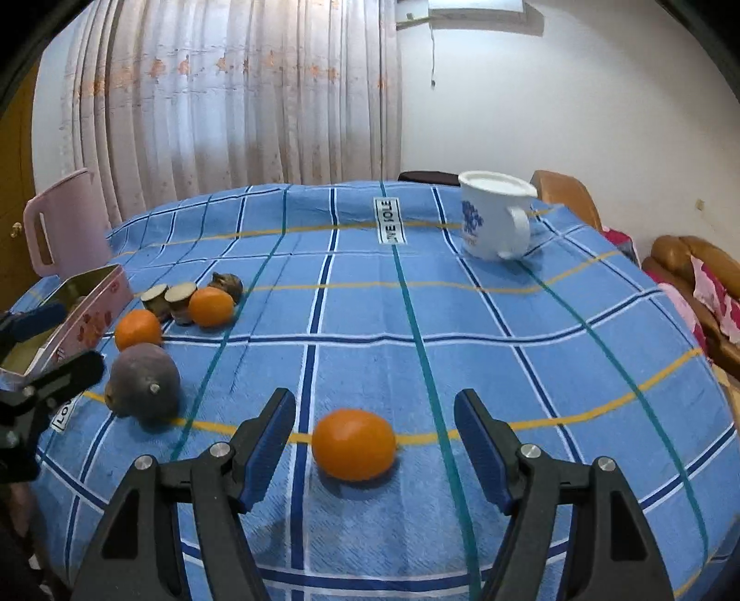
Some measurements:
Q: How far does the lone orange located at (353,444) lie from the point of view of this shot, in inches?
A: 5
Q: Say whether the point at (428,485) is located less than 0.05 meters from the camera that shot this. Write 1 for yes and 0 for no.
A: 0
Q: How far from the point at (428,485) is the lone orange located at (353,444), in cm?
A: 4
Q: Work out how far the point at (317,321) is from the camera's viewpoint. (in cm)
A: 22
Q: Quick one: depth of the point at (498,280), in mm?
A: 284
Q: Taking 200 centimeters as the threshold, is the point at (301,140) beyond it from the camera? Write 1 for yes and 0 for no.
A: 0
